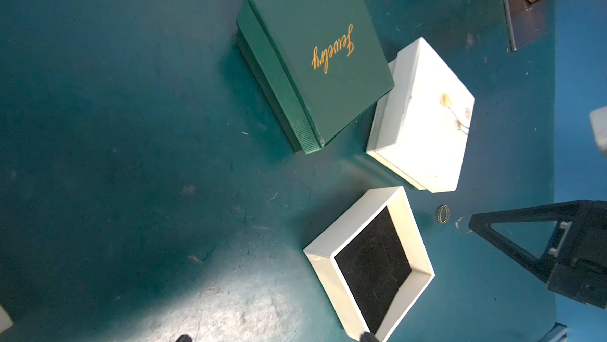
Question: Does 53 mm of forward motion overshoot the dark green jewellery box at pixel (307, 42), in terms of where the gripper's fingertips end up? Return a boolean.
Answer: false

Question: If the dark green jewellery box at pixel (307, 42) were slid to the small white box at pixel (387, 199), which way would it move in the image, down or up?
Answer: down

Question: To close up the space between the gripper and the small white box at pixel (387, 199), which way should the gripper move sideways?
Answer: right

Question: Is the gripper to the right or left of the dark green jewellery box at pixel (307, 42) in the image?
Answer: left

